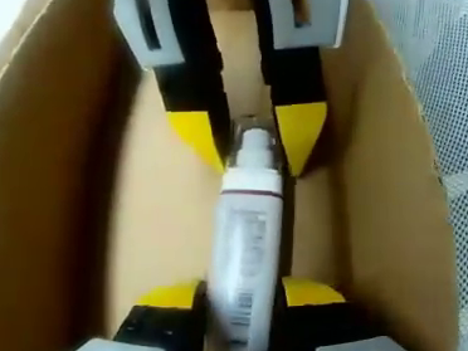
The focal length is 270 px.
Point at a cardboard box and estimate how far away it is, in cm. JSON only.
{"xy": [82, 209], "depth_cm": 13.4}
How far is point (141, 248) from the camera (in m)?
0.132
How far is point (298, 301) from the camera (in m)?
0.084
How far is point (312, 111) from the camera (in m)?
0.099
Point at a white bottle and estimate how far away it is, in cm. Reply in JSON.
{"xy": [240, 289], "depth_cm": 9.7}
